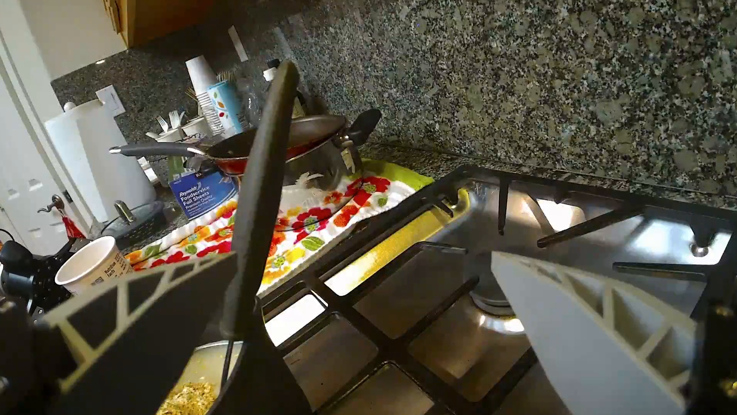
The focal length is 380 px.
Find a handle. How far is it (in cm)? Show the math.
Location: (262, 182)
Edges: (233, 339), (285, 62)
Size in pixels = sqrt((285 - 233)^2 + (339 - 62)^2) = 282 px
Real size ≈ 12.2 cm
Distance = focal length * real size / size in pixels = 380 * 12.2 / 282 = 16.4 cm
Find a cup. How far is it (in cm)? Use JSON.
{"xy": [97, 268], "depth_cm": 40.5}
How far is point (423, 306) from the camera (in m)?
0.29
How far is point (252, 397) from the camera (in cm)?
15.2
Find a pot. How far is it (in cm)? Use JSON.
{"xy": [324, 164], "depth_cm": 51.4}
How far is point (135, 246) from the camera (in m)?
0.68
